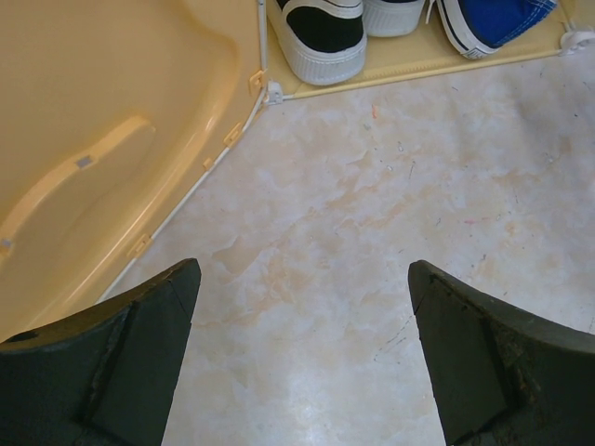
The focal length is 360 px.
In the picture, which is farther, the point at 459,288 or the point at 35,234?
the point at 35,234

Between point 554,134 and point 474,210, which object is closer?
point 474,210

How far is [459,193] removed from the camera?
0.351 m

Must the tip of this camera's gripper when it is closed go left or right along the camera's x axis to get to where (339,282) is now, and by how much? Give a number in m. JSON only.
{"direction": "right", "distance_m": 0.033}

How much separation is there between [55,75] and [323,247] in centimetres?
23.3

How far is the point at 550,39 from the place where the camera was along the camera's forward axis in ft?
1.285

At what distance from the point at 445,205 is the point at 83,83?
0.304 metres

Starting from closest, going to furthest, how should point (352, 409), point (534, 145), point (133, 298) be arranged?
point (133, 298) < point (352, 409) < point (534, 145)

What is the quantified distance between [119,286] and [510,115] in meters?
0.413

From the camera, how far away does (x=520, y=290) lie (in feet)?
1.103

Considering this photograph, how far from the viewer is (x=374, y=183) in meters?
0.347

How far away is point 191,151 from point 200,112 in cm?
3.0

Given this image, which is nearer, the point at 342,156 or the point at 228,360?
the point at 228,360

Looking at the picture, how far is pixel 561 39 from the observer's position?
1.278 ft

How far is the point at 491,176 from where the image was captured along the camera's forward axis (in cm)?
35.8

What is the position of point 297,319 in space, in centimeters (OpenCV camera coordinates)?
(-0.5, 8.3, 31.6)

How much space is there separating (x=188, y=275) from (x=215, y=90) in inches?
6.60

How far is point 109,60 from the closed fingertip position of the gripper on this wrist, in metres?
0.135

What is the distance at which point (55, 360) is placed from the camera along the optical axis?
0.214 feet

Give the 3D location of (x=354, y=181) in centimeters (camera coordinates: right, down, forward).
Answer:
(5.0, -4.0, 34.6)

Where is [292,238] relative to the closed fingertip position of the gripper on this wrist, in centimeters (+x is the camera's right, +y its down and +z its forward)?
(-1.0, -0.6, 18.1)

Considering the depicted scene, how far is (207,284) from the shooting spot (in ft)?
1.038

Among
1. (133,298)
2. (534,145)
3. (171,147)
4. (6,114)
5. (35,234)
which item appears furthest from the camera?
(534,145)

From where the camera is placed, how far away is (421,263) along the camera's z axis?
0.139 m

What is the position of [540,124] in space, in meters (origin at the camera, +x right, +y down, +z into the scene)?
(0.248, -0.103, 0.374)

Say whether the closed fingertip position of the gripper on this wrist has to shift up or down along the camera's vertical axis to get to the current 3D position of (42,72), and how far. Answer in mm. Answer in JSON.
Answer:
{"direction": "up", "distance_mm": 81}

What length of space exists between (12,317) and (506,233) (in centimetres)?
39.7
